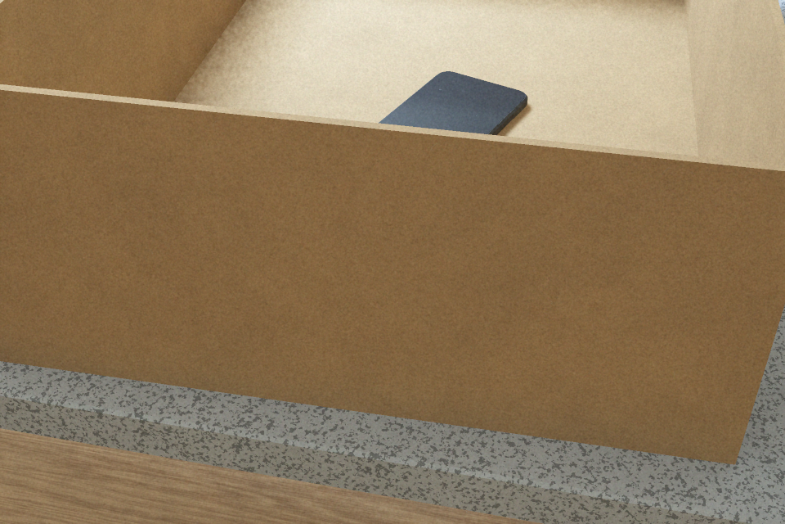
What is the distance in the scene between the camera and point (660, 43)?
89.2 cm

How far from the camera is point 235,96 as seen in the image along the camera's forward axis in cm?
81.0

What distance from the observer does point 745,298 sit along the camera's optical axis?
0.463 m

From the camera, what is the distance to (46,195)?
0.499 metres

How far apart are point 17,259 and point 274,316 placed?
0.435 ft

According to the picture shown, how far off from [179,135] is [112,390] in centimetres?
16.5

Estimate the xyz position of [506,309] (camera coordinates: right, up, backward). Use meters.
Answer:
(0.053, -0.022, -0.490)

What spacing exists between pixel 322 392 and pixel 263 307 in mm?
60

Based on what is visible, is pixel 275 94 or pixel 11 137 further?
pixel 275 94

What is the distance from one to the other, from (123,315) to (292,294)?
95mm

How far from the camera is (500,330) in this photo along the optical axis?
19.64 inches

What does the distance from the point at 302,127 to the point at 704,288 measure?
0.189m

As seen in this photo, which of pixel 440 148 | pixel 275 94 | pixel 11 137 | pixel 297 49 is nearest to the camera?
pixel 440 148

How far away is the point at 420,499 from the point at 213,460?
4.35 inches

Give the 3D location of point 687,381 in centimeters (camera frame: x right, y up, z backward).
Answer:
(13.9, -5.6, -49.7)

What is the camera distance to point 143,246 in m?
0.508

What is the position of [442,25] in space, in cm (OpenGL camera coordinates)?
(4.4, 20.5, -91.5)

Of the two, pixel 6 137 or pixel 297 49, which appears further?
pixel 297 49

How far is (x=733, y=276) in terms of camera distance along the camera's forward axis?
45.7 cm

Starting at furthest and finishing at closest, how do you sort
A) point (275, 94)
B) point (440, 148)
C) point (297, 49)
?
point (297, 49) → point (275, 94) → point (440, 148)

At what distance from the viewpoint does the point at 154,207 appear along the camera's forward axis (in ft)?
1.614

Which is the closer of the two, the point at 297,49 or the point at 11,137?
the point at 11,137

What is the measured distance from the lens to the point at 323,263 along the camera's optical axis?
0.494m
